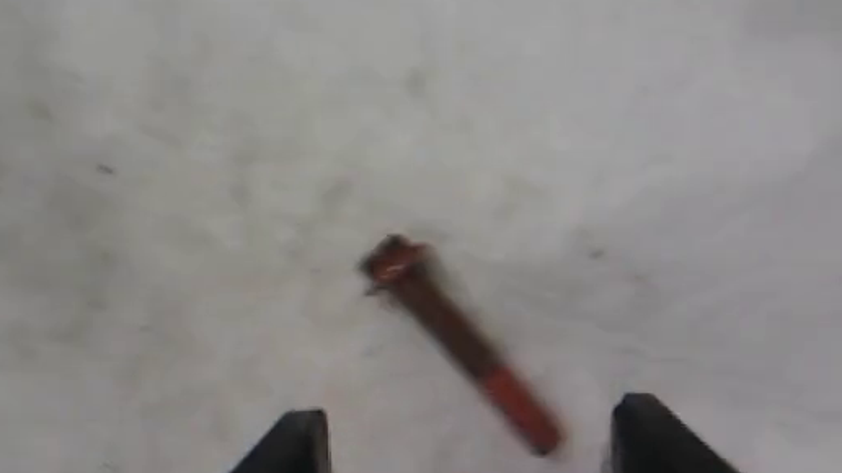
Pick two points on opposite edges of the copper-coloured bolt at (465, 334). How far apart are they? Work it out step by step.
Actual size ≈ 6.7 cm
Opposite edges: (379, 245), (560, 432)
Size in the image = √((560 - 379)² + (432 - 245)²) = 260 px
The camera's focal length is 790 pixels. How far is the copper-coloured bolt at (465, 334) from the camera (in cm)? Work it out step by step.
Distance = focal length × actual size / size in the image = 790 × 6.7 / 260 = 20.4 cm
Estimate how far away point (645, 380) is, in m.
0.21
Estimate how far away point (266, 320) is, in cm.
20.9
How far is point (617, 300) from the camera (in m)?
0.21
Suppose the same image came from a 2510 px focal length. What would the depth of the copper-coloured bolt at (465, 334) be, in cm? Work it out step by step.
Distance = focal length × actual size / size in the image = 2510 × 6.7 / 260 = 64.7 cm
